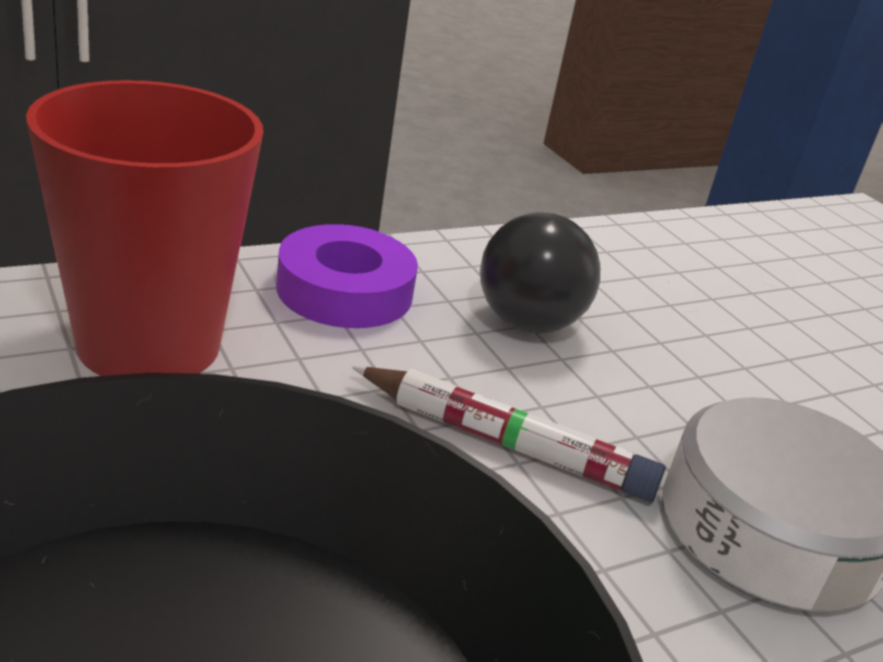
- distance from camera to the cup seen at (145, 218) in centimeters?
- Roughly 33.7 cm.
- From the camera's point of view, is the spot at (543, 424) or the can seen at (780, 503) farther away?
- The spot at (543, 424).
- How far from the camera would you say the marker seen at (521, 431) is in centimeters?
- Roughly 37.8 cm.
